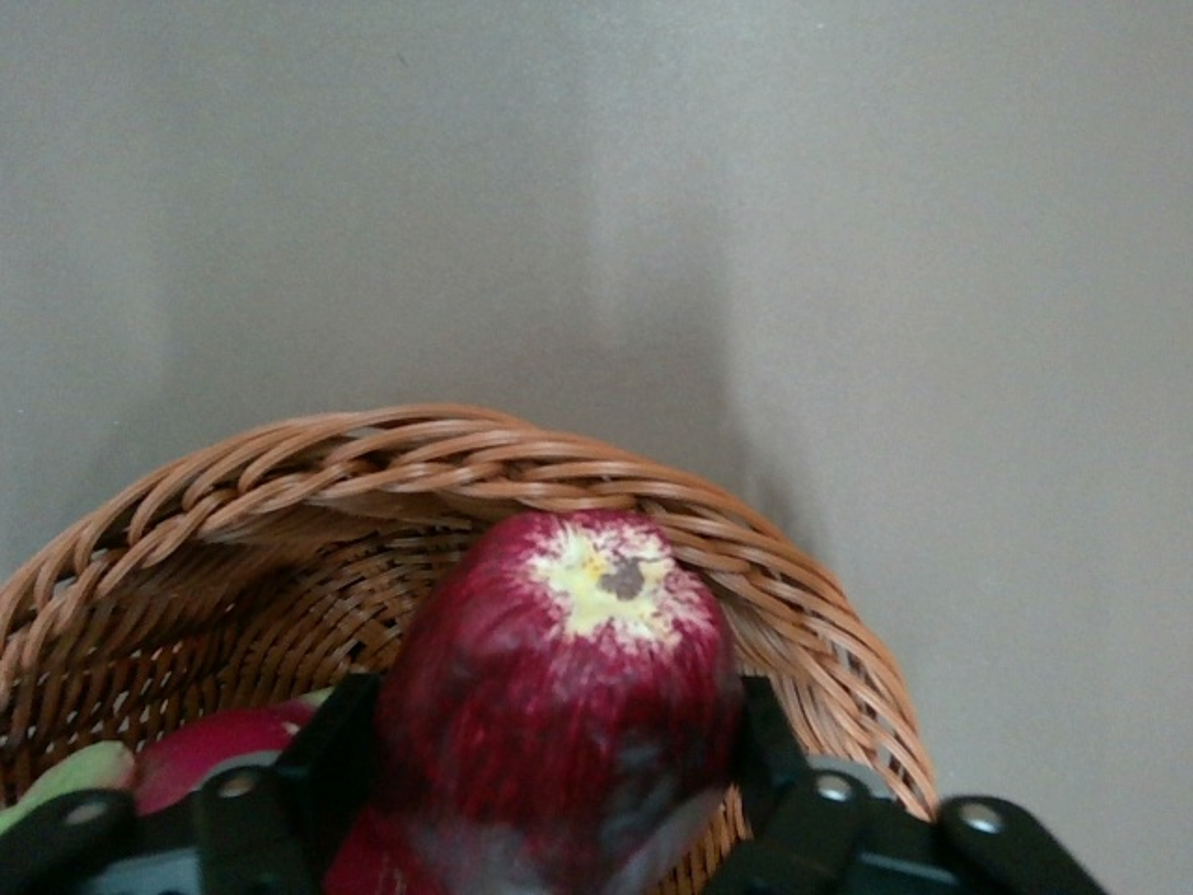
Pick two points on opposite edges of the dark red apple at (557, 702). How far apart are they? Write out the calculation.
Real size ≈ 6.7 cm
Edges: (377, 702), (740, 702)
Apparent size = 740 - 377 = 363 px
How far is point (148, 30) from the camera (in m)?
0.178
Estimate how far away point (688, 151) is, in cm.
19.4
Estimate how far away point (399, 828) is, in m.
0.128
